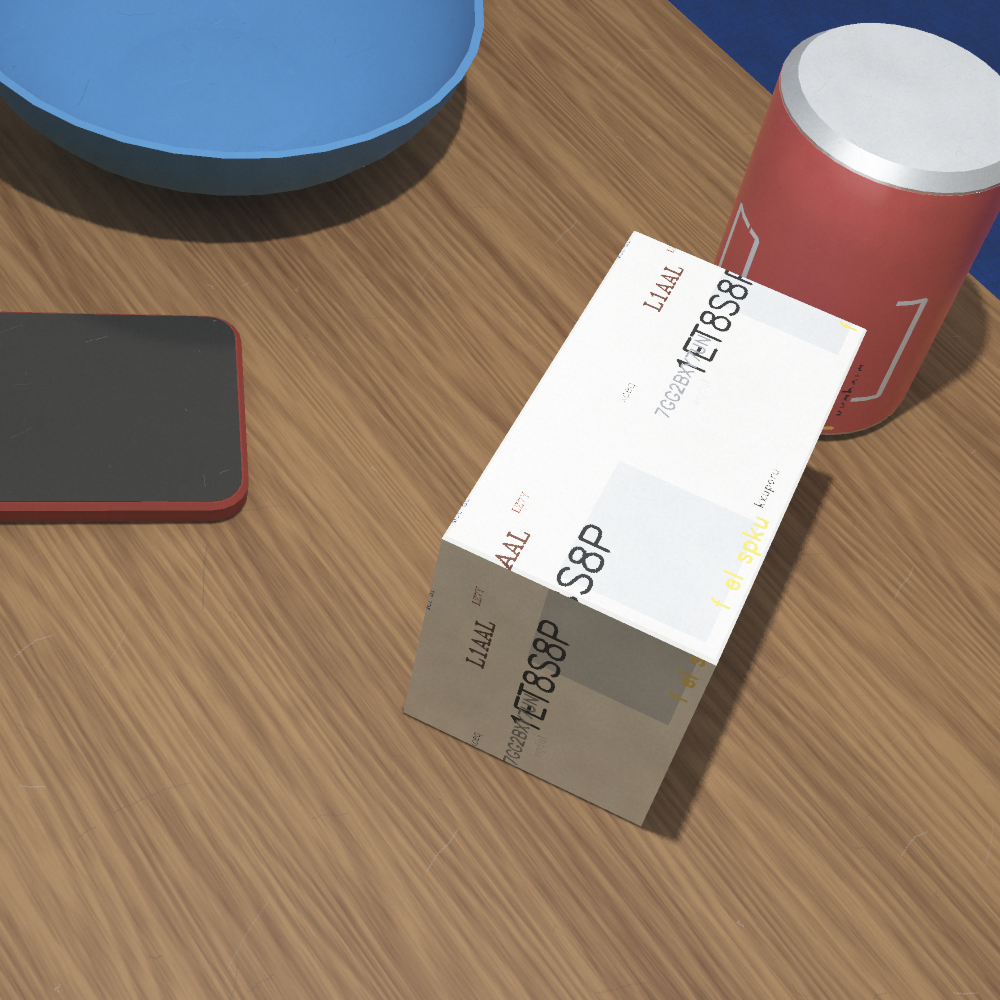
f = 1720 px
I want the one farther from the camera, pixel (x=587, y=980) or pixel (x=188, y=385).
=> pixel (x=188, y=385)
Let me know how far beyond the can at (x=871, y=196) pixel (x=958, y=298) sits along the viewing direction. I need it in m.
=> 0.132
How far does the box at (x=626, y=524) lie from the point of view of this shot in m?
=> 0.415
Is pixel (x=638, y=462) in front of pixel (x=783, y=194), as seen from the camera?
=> yes
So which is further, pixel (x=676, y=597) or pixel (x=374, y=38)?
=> pixel (x=374, y=38)
